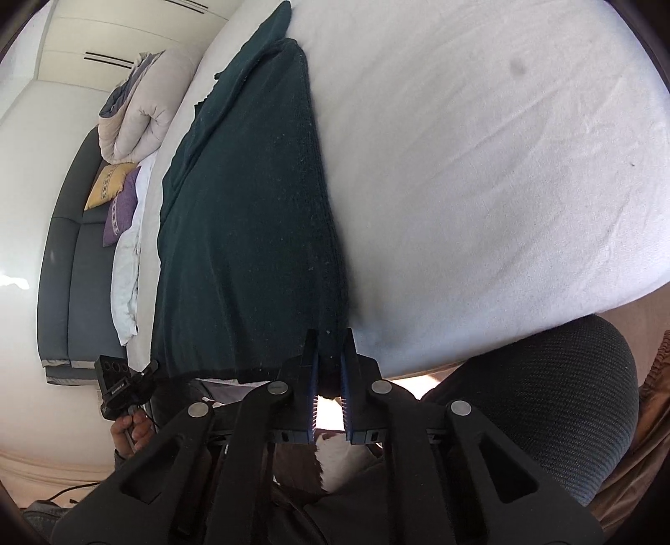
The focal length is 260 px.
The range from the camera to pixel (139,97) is 0.963 meters.
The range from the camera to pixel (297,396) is 0.081 meters.
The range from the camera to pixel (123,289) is 1.210 meters.
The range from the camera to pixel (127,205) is 1.341 meters.
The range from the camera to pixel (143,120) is 1.053 meters.
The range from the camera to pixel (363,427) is 0.068 meters.
